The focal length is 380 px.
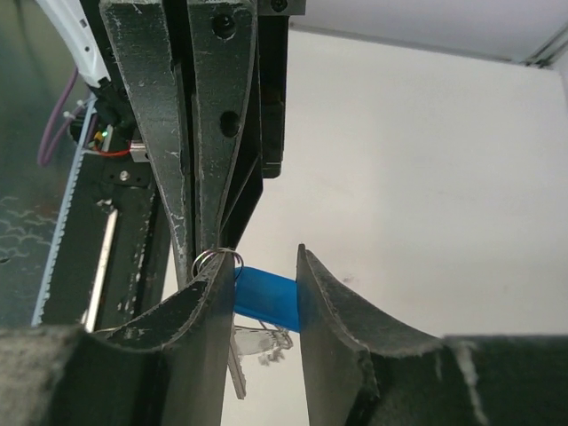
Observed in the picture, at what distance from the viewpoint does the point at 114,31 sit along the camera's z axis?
123 mm

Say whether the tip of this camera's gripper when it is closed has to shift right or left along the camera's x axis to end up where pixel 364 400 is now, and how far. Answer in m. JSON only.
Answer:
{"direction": "right", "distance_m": 0.019}

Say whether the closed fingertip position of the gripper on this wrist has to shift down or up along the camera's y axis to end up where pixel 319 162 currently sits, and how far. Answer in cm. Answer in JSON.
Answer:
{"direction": "up", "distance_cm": 10.0}

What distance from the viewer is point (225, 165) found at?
0.470 ft

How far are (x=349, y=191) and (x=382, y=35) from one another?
0.383m

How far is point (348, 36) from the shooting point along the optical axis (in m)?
0.773

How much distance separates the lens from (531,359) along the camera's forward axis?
32 millimetres

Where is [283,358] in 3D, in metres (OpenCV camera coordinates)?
(-0.001, 0.201, 0.531)

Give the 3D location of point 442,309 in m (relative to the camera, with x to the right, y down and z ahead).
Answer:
(0.240, 0.146, 0.588)

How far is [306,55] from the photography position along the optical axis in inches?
27.59

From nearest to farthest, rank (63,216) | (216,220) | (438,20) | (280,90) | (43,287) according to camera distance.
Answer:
(216,220) → (280,90) → (43,287) → (63,216) → (438,20)

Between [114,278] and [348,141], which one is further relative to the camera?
[348,141]

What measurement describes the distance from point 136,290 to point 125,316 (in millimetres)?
37

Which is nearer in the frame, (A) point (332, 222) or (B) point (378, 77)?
(A) point (332, 222)

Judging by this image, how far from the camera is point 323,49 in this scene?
2.335 ft

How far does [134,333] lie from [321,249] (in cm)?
52.6

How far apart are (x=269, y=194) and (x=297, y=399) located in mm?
298

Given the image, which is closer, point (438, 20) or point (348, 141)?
point (348, 141)

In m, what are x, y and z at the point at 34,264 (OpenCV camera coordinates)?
(-0.347, 0.071, 0.513)

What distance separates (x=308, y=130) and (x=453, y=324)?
381 millimetres

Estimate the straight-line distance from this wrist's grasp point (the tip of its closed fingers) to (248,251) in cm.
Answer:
42.7

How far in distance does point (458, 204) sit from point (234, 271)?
1.960ft

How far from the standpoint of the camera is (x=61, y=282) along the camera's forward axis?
511 millimetres

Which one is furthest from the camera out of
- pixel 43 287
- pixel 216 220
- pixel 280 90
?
pixel 43 287

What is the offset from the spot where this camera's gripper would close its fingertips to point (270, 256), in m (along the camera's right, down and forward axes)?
(-0.013, 0.049, 0.425)

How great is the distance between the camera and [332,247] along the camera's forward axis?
593 millimetres

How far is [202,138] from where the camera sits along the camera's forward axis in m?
0.140
